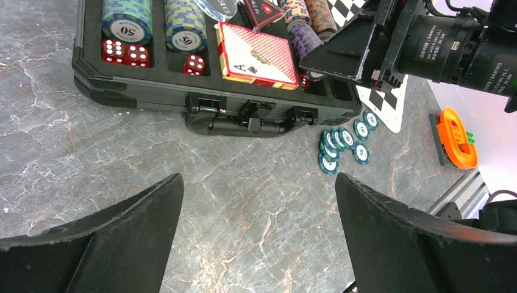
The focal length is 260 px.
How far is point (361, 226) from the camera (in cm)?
11.1
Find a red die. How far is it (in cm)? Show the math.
Position in the image: (194, 62)
Endpoints: (184, 63), (204, 66)
Apparent size = sqrt((204 - 184)**2 + (66 - 63)**2) = 20 px
Physical size ~ 1.9 cm
Depth = focal length * physical size / apparent size = 260 * 1.9 / 20 = 24.7 cm
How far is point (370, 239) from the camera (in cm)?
10.2
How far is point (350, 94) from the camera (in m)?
0.368
